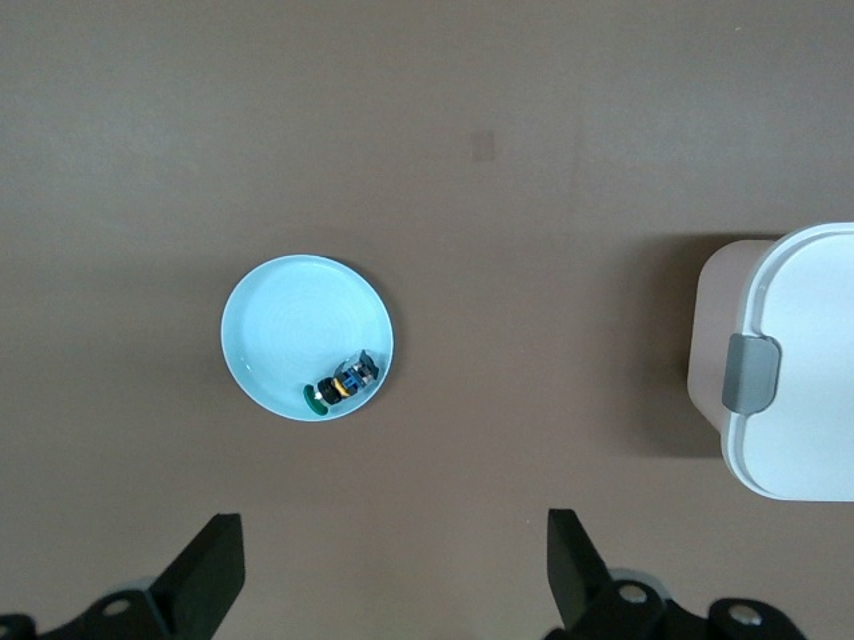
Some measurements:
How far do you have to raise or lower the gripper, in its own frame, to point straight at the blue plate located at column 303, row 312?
Up: 41 millimetres

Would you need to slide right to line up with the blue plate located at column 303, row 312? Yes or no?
No

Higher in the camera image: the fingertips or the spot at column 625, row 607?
The fingertips

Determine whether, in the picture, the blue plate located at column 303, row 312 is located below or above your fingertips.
Above

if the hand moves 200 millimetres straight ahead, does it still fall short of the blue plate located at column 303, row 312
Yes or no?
Yes

